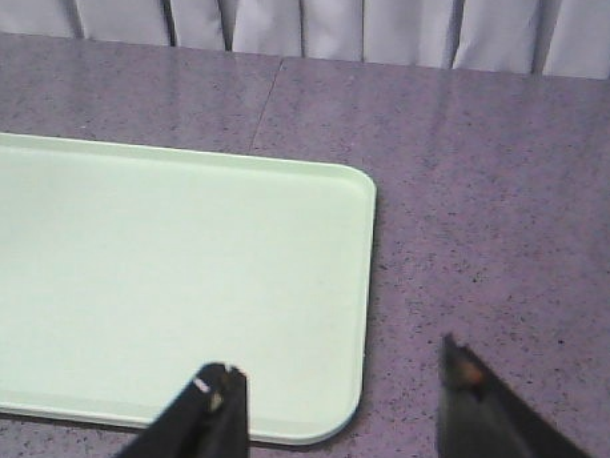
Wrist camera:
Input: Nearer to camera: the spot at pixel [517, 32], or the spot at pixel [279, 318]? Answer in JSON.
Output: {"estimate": "spot at pixel [279, 318]"}
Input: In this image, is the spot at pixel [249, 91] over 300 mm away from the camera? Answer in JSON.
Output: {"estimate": true}
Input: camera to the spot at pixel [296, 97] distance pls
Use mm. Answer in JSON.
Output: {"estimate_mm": 661}
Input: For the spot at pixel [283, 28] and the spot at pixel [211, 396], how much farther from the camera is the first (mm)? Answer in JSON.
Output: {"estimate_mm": 630}
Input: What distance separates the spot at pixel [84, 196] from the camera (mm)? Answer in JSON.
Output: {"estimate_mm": 511}
